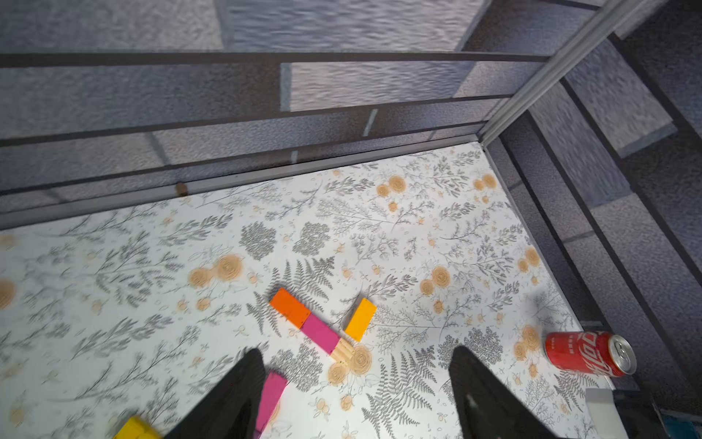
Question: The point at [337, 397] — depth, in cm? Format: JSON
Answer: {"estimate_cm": 37.2}

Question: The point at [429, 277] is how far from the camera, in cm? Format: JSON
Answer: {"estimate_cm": 48.8}

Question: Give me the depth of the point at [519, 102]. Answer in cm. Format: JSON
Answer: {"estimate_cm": 61.0}

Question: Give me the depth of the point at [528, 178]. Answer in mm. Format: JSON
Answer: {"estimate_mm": 654}

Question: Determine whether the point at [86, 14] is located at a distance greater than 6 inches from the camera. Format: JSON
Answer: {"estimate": true}

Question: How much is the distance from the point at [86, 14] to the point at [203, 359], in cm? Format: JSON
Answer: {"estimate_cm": 37.5}

